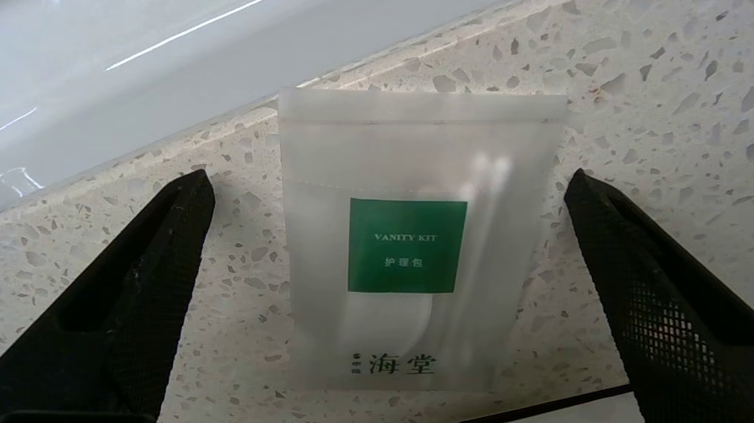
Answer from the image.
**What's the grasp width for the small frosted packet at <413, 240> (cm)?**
6.7 cm

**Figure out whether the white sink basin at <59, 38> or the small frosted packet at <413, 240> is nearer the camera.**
The small frosted packet

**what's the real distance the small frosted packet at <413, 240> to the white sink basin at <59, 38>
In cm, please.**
21.6 cm

